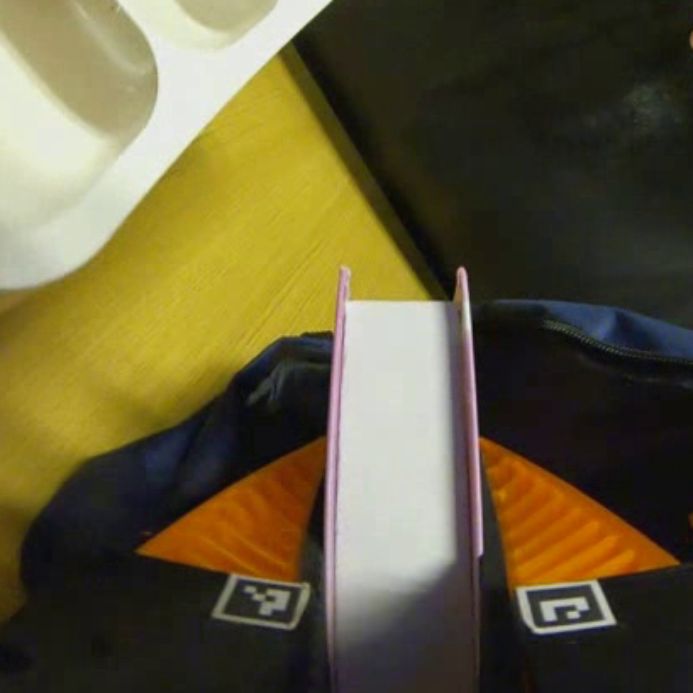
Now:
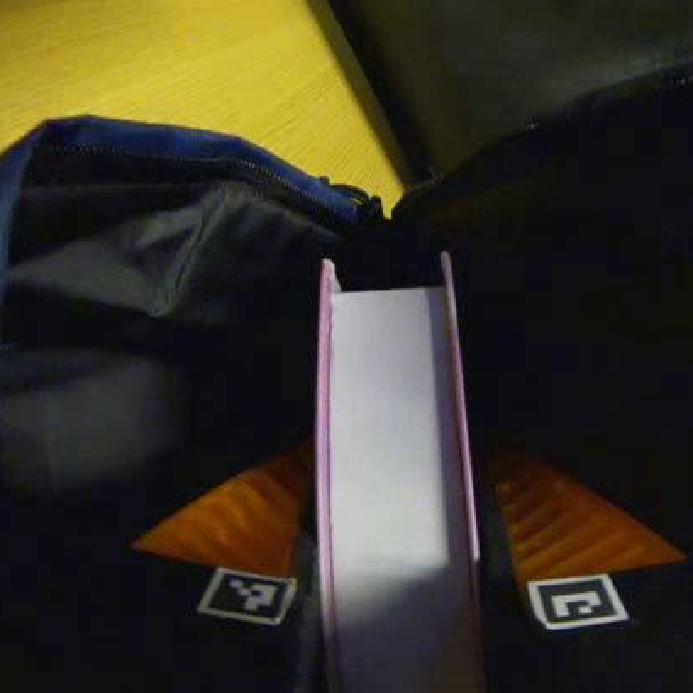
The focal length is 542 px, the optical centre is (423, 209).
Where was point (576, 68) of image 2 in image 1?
[545, 174]
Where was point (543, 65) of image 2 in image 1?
[517, 174]
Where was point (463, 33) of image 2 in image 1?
[450, 152]
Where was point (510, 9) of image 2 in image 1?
[487, 131]
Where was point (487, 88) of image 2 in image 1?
[474, 195]
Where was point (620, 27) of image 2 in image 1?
[578, 139]
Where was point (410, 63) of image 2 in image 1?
[410, 176]
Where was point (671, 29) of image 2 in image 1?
[621, 136]
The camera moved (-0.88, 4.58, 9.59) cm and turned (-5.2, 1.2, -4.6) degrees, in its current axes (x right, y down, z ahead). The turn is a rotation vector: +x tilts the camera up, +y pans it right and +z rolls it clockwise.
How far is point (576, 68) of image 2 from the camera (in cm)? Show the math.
Same point in image 1: (545, 174)
Lens distortion: too large to triangulate
Estimated depth ≈ 36.4 cm
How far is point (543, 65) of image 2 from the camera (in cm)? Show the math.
Same point in image 1: (517, 174)
Lens distortion: too large to triangulate
Estimated depth ≈ 36.9 cm
